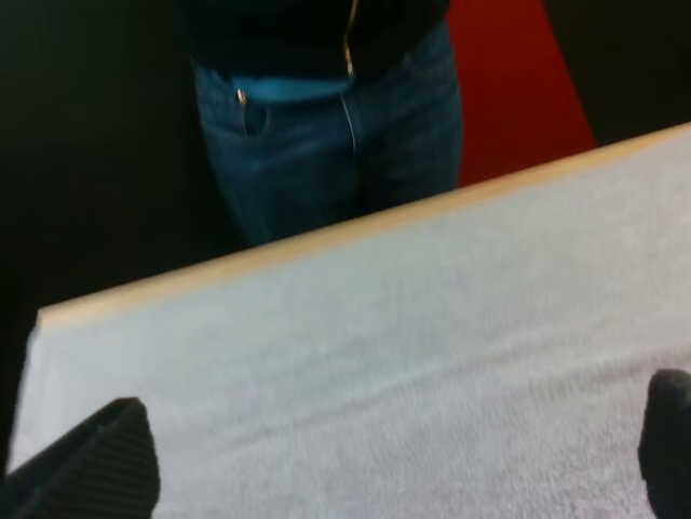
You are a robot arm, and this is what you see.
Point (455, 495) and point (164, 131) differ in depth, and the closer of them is point (455, 495).
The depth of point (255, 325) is 63 centimeters.
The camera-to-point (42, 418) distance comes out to 58 centimeters.
